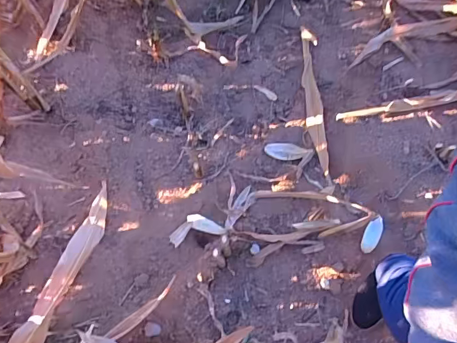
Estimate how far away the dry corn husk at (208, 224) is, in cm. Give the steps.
Edge pixels: (187, 216), (224, 233)
Actual size: about 12.8 cm
Size in pixels = sqrt((224 - 187)^2 + (233 - 216)^2) = 41 px
Focal length: about 410 px
Depth = focal length * actual size / size in pixels = 410 * 12.8 / 41 = 128.0 cm
